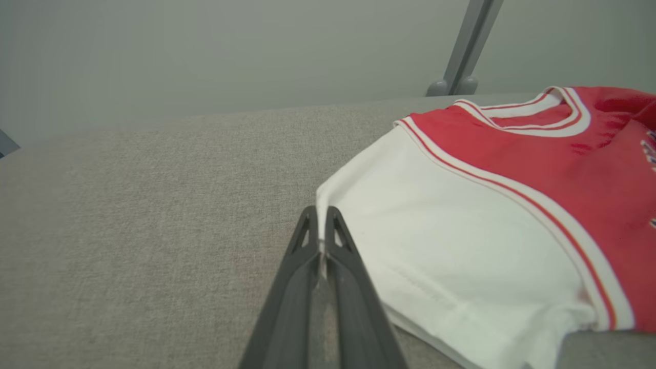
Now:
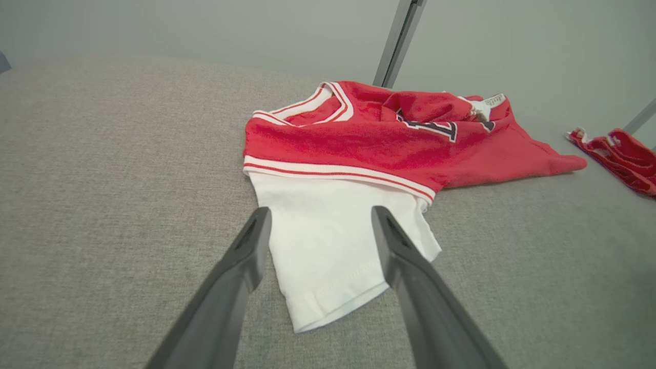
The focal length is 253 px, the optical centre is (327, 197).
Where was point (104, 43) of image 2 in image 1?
[94, 89]
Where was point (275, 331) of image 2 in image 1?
out of view
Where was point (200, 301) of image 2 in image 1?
on the gripper
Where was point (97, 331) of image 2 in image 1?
out of view
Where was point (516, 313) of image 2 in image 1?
out of view
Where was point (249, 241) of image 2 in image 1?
on the gripper
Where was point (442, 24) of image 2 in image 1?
out of view
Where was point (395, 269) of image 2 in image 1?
on the gripper
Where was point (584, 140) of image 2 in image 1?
out of view
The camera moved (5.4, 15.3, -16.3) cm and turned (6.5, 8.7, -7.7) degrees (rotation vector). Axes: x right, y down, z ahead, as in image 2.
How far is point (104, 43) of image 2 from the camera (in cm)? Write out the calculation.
Same point in image 1: (94, 89)
Lens distortion: too large to triangulate
Depth by eye ≈ 57.1 cm
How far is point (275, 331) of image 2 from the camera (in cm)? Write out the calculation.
Same point in image 1: out of view, so can't triangulate
Depth by eye ≈ 14.0 cm
